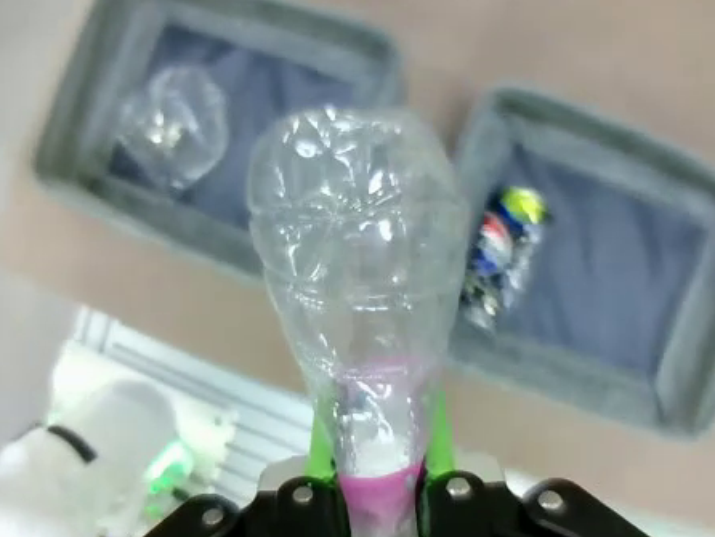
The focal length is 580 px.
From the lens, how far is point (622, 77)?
495mm

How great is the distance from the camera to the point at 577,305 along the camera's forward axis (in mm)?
503

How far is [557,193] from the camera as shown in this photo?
1.638 feet

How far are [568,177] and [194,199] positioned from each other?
0.341 meters

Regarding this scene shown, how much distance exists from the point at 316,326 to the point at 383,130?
3.9 cm

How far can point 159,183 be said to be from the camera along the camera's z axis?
53.0 centimetres

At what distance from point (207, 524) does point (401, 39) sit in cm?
49.4

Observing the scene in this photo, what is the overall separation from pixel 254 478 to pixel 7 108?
1.400m

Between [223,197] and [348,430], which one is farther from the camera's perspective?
[223,197]

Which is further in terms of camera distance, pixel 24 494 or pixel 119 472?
pixel 119 472

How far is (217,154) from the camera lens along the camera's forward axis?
51.5 centimetres

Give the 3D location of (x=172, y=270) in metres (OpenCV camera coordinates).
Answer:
(-0.175, 0.001, 0.537)

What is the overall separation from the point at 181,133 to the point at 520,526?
0.489 m

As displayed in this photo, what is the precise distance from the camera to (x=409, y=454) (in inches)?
4.55

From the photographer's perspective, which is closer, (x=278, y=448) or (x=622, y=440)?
(x=622, y=440)

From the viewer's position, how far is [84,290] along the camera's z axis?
54.6 centimetres

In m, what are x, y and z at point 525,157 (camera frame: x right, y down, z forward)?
(0.148, -0.098, 0.499)

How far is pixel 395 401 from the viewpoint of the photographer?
115 mm

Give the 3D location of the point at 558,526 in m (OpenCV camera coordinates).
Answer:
(0.034, 0.044, 0.089)

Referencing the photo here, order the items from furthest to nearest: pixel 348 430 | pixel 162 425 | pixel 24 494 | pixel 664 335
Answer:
pixel 162 425 → pixel 664 335 → pixel 24 494 → pixel 348 430

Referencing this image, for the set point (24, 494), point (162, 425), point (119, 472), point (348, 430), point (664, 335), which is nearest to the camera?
point (348, 430)

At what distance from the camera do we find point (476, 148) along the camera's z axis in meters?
0.492

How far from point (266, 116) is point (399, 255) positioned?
44.5 centimetres
